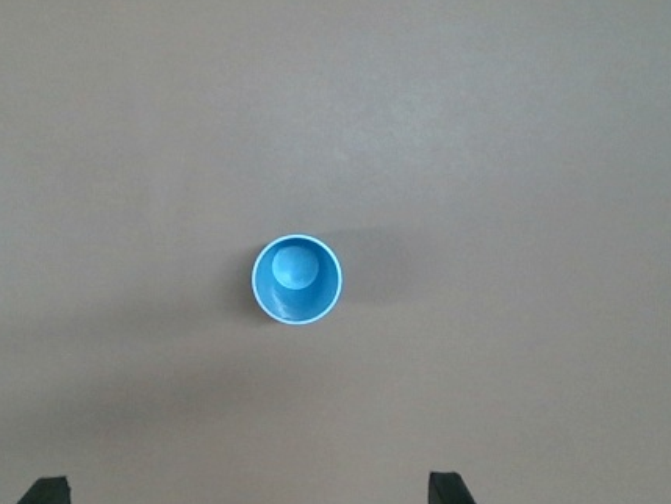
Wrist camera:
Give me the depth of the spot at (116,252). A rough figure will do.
24 in
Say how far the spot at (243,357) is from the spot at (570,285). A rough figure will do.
14 in
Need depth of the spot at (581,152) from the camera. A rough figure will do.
25 in
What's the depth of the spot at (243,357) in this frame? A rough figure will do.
25 in
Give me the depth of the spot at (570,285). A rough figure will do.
25 in
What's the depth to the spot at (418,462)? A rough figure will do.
26 in
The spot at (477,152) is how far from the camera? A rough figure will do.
25 in
